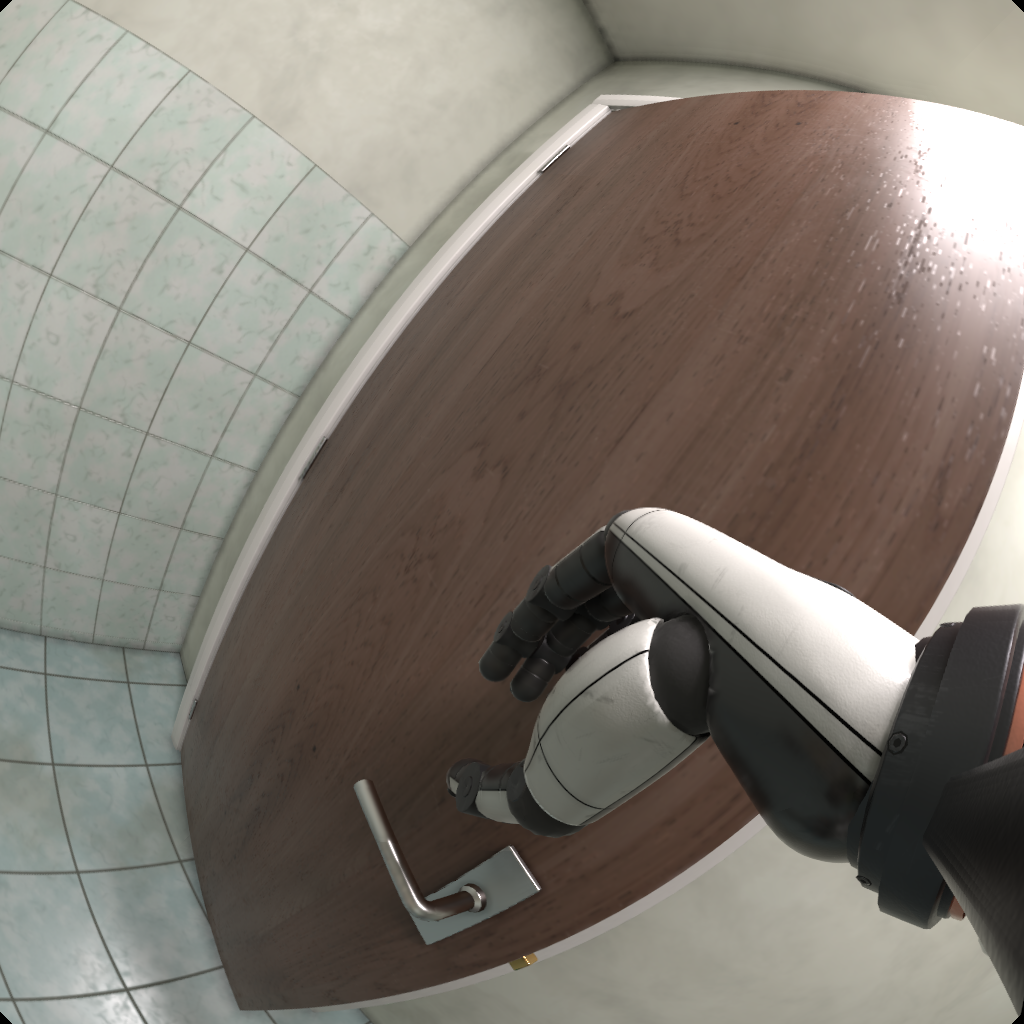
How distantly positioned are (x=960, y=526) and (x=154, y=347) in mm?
1239

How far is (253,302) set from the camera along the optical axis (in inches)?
31.48

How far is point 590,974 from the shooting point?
37.1 centimetres

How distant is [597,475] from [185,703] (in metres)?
1.219

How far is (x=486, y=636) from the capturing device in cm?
32.9

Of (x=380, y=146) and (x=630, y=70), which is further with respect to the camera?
(x=630, y=70)

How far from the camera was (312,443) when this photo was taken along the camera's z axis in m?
0.733

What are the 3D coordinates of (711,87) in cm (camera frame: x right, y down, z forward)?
(50.6, -107.8, 62.6)

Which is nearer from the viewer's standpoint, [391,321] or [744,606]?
[744,606]

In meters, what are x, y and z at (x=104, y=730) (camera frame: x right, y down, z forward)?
(-1.164, 0.624, 0.720)

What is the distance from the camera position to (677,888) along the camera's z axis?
0.289 meters

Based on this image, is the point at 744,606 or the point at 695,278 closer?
the point at 744,606

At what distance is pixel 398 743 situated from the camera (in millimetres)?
345

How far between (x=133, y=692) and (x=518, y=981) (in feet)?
4.327

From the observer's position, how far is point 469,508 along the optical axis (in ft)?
1.306

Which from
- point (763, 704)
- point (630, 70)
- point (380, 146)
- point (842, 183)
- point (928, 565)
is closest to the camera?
point (763, 704)

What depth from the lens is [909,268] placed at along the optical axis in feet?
0.615

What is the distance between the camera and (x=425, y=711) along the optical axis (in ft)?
1.112

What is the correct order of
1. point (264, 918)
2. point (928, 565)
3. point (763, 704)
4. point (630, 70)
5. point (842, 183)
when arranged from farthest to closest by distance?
1. point (630, 70)
2. point (264, 918)
3. point (842, 183)
4. point (928, 565)
5. point (763, 704)

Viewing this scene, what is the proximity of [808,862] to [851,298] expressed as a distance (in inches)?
23.42

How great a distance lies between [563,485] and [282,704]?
1.649ft

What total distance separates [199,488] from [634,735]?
1.251 metres

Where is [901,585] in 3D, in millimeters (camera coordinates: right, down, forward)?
(204, 38, 158)
